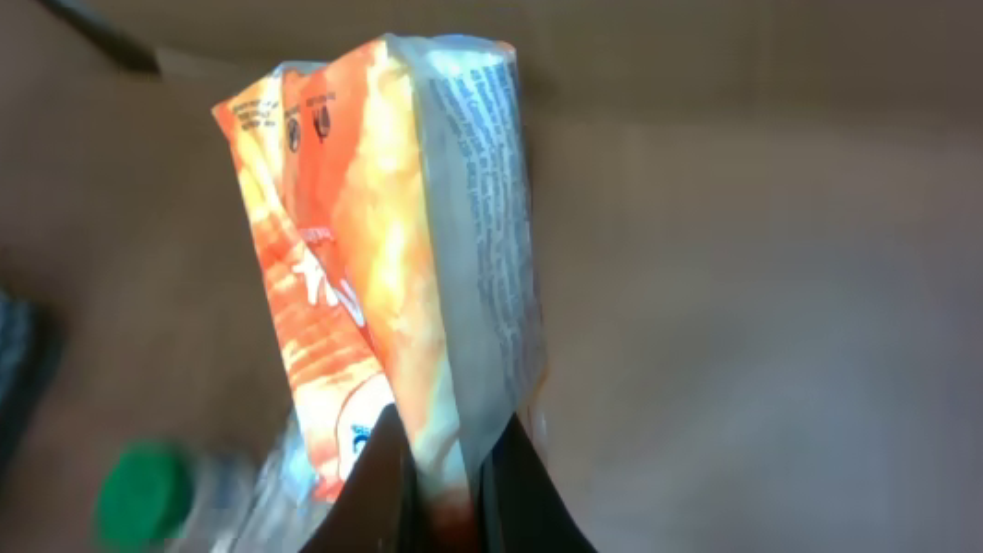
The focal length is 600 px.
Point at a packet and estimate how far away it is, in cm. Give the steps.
Position in the image: (373, 137)
Opposite edges: (356, 51), (470, 488)
Span in pixels = √((470 − 356)² + (488 − 51)²) = 452 px
Actual span ≈ 5.5 cm
Depth = focal length × actual span / span in pixels = 600 × 5.5 / 452 = 7.3 cm
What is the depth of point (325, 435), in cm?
10.4
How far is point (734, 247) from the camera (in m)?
0.399
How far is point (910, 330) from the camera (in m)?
0.342
